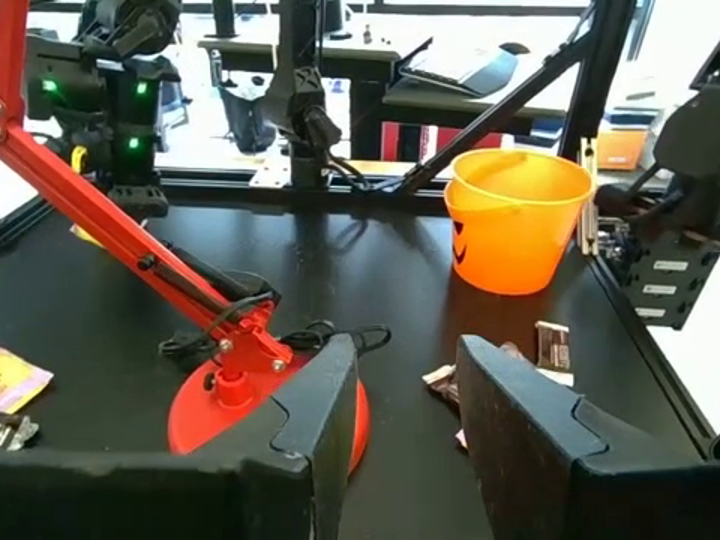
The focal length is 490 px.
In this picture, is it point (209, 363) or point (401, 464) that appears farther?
point (209, 363)

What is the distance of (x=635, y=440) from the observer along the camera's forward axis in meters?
0.062

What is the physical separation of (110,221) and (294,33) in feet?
1.326

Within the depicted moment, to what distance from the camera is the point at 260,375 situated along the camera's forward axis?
35.6 cm

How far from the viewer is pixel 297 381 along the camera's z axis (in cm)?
7.9

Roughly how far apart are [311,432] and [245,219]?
616mm

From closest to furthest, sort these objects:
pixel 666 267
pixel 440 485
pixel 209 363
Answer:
pixel 440 485
pixel 209 363
pixel 666 267

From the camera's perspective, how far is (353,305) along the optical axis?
1.648ft

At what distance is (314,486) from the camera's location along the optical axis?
0.062 metres

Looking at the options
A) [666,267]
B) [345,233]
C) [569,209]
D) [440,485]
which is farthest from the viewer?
[666,267]

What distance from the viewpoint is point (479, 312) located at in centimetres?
49.8

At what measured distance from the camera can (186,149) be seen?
8.704ft

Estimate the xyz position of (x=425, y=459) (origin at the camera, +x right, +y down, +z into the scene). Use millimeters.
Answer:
(47, 137, 350)

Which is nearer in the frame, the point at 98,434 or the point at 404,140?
the point at 98,434

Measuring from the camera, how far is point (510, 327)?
1.569 feet

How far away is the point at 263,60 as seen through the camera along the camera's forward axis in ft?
3.384

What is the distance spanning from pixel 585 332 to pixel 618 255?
0.311 meters

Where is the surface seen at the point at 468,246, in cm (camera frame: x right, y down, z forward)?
(11.3, -2.4, 51.0)

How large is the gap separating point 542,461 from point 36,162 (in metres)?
0.306

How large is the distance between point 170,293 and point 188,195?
44.5 centimetres

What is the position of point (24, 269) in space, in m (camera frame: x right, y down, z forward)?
(-0.385, -0.001, 0.542)

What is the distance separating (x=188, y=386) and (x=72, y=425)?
0.095 meters

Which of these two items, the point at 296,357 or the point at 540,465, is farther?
the point at 296,357
